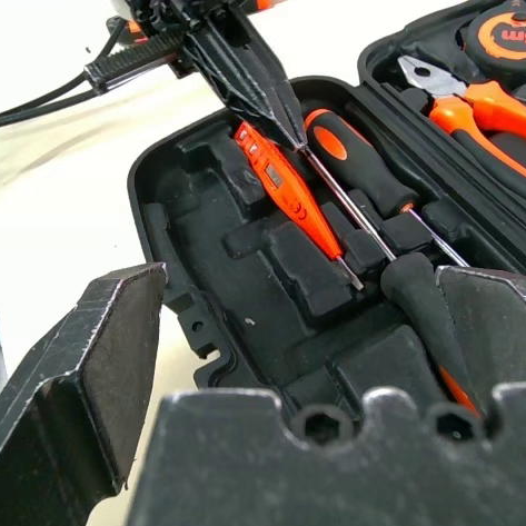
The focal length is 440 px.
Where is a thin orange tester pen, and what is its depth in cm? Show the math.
Location: (288, 188)
Edges: (288, 217), (313, 197)
Span in pixels = √((313 − 288)² + (217 − 197)²) = 32 px
Real span ≈ 1.6 cm
Distance = focal length × real span / span in pixels = 440 × 1.6 / 32 = 22.0 cm
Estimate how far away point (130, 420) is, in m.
0.074
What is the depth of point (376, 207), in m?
0.214
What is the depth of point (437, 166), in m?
0.210
